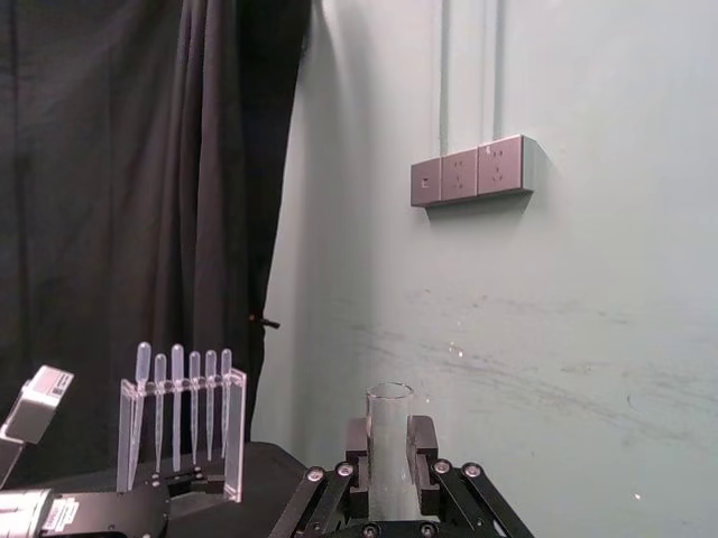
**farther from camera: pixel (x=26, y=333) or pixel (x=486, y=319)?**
Pixel (x=26, y=333).

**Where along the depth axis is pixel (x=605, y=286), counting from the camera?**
Approx. 63.7 cm.

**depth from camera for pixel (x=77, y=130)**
Approx. 111.5 cm.

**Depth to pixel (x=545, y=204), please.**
Approx. 71.6 cm.

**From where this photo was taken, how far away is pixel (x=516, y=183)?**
Approx. 71.4 cm.

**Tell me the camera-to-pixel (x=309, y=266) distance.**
Approx. 136.1 cm.

